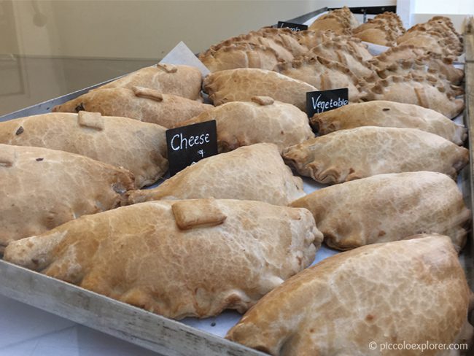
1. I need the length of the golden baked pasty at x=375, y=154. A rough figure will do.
0.19 metres
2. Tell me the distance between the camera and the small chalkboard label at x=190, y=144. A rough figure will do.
0.81 metres
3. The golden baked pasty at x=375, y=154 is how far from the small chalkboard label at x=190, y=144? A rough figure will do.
0.19 metres
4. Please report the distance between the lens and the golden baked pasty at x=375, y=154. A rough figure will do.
0.79 metres
